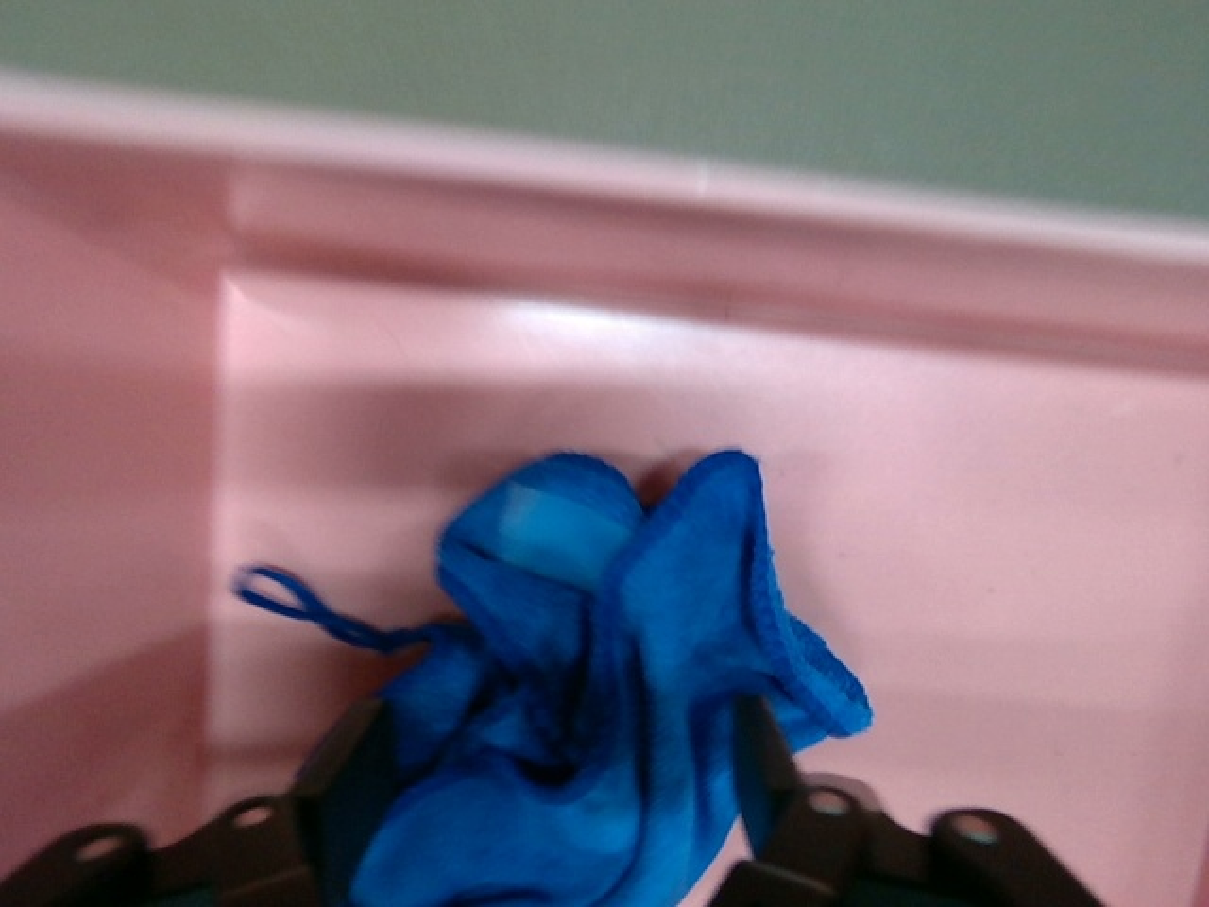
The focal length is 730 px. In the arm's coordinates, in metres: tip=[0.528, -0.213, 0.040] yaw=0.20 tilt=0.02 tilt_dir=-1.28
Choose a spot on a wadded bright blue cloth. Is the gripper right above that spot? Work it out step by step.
Wadded bright blue cloth: at (605, 709)
Spot straight below the gripper: (566, 666)
Error right in the image ≈ 0.010 m
Error up in the image ≈ -0.007 m
Image right, in the arm's axes = (cos(yaw), sin(yaw)) = (cos(0.20), sin(0.20)) = (0.980, 0.199)
Image up, in the arm's axes = (-sin(yaw), cos(yaw)) = (-0.199, 0.980)
Move = error right × image right + error up × image up = 0.010 × (0.980, 0.199) + (-0.007) × (-0.199, 0.980) = (0.011, -0.005) m
Target = tip + move = (0.528, -0.213) + (0.011, -0.005) = (0.539, -0.218) m
Length of the move = √(0.011² + (-0.005)²) = 0.012 m
Lined up (within 0.02 m)? 0.012 < 0.02, so yes
